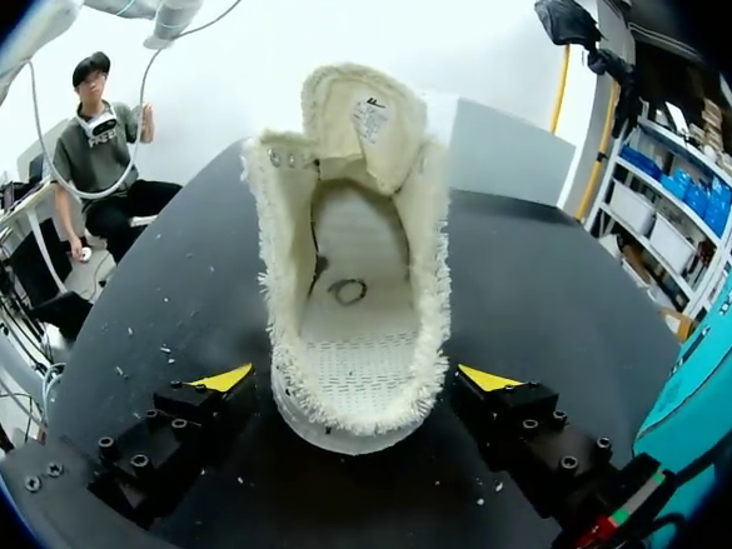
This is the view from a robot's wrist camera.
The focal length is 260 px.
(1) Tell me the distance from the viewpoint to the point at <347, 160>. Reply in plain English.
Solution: Approximately 18.1 centimeters.
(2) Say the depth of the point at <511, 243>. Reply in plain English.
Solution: About 26.5 centimeters.
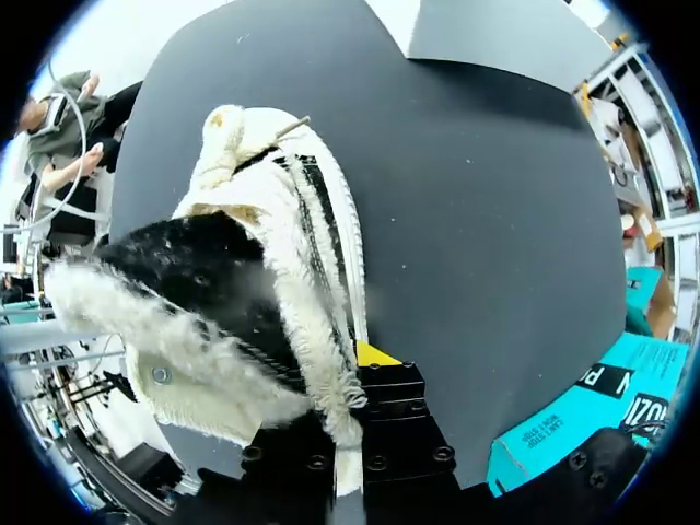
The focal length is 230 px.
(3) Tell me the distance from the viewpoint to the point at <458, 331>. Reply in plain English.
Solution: Approximately 15.1 centimeters.
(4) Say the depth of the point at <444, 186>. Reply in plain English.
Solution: About 15.5 centimeters.
